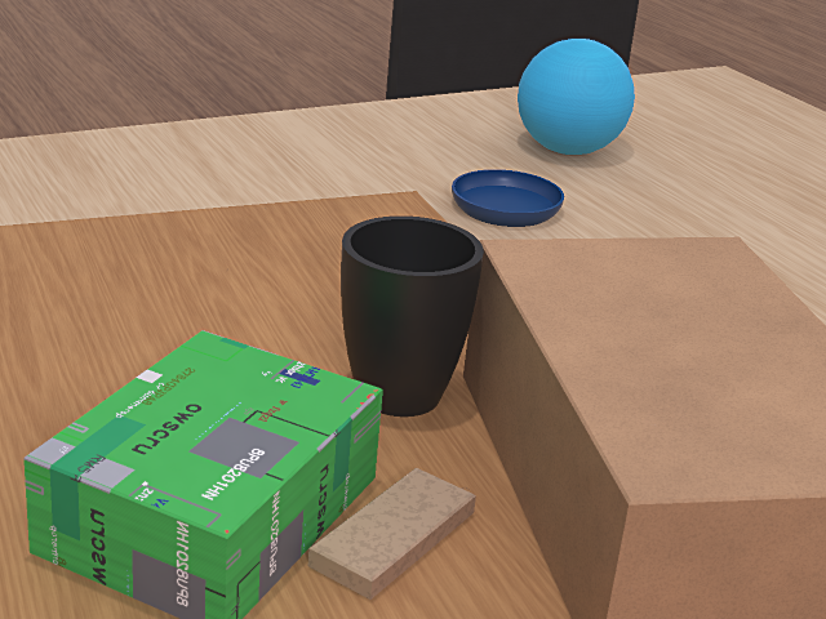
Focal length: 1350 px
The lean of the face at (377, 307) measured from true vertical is 3 deg.
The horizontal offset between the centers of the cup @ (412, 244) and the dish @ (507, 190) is 8in.
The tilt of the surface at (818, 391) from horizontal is 0 deg.
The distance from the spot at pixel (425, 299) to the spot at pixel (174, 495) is 5in.
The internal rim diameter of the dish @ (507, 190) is 2in.
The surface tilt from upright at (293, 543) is 0 deg.
